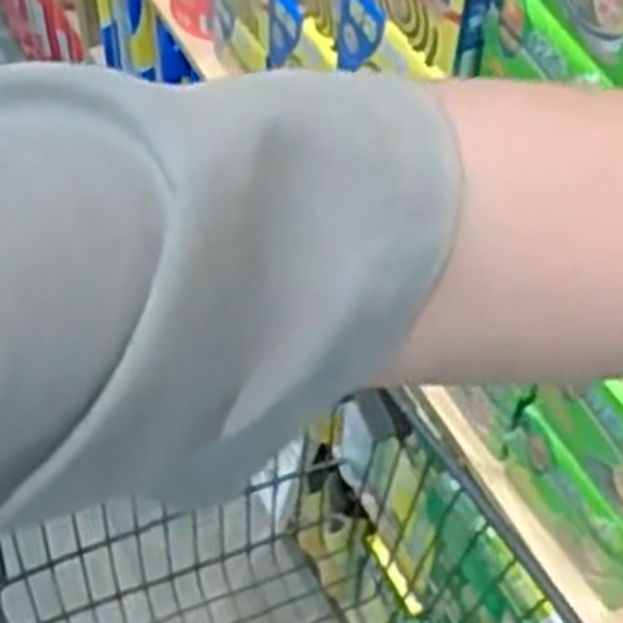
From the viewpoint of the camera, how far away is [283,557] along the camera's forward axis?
3.930 ft

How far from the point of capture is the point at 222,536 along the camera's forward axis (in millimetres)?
1175

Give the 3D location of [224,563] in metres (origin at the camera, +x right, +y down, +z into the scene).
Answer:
(-0.086, 0.250, 1.174)

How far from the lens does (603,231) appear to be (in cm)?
28.0

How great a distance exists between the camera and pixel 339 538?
1231 millimetres

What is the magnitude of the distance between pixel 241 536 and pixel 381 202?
3.156ft

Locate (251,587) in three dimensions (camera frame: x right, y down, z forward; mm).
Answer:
(-60, 273, 1178)

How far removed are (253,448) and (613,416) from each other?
1.681 ft

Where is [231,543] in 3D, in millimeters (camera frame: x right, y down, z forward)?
(-80, 231, 1179)

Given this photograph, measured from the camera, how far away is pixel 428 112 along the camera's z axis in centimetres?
27.4

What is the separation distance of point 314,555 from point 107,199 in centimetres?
100.6

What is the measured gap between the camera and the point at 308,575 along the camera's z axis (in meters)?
1.20

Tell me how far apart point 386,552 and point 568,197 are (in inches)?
37.38

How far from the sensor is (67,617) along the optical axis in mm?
1126

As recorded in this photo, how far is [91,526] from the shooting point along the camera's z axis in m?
1.07

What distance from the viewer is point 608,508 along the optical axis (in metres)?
0.84
